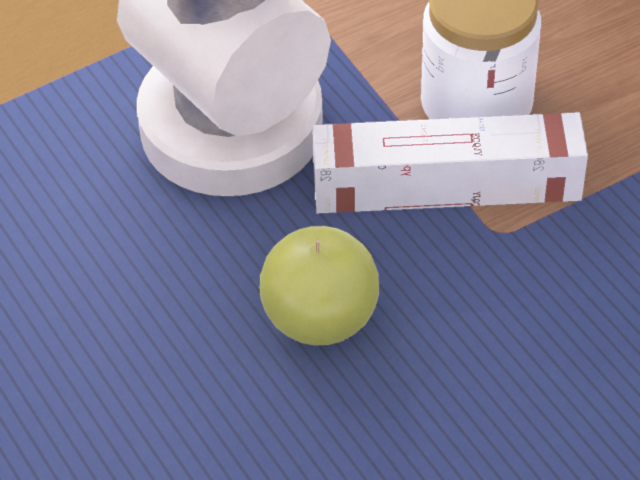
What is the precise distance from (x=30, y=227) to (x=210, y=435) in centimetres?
21.3

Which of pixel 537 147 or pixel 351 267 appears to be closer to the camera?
pixel 351 267

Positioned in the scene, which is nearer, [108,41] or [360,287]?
[360,287]

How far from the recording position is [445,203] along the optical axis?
4.113 feet

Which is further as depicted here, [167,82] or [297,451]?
[167,82]

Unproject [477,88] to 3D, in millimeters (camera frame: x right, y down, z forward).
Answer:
(107, -103, 1248)

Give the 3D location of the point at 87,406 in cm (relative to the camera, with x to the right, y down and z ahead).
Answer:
(-14.7, 10.5, 116.2)

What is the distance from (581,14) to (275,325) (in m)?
0.375

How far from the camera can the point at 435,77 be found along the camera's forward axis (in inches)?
49.68

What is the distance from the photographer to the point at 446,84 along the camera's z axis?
49.47 inches

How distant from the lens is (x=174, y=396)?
1.166 metres

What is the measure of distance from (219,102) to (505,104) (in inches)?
8.21

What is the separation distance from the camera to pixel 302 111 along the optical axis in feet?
4.164

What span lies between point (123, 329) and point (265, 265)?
10.9cm

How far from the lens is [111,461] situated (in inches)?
44.75

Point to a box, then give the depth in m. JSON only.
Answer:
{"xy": [449, 162], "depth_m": 1.221}

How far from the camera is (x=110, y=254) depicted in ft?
4.064

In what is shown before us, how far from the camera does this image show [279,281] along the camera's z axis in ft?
3.761
